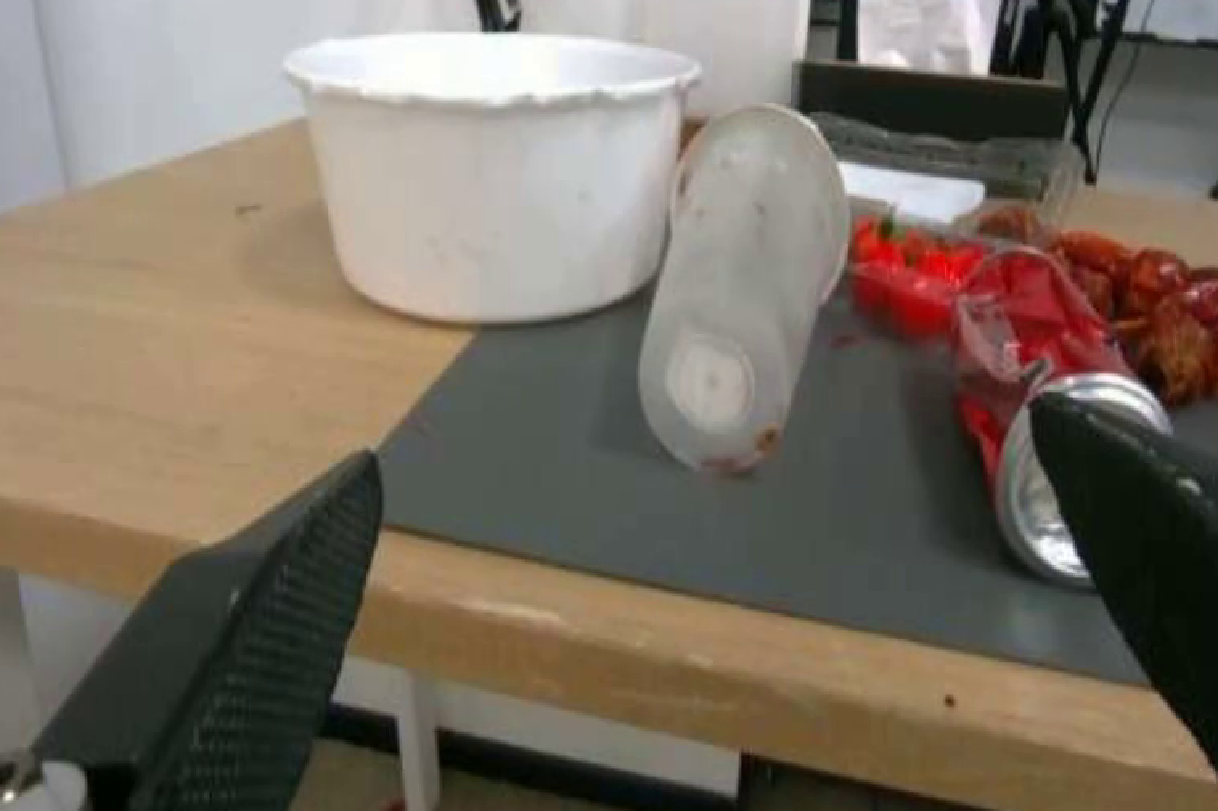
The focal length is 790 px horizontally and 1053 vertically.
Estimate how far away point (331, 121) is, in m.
0.37
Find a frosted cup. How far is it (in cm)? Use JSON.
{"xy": [762, 209], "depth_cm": 32.1}
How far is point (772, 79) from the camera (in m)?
0.76
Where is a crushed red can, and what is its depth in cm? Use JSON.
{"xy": [1008, 354], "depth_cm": 29.6}
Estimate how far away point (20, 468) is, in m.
0.28
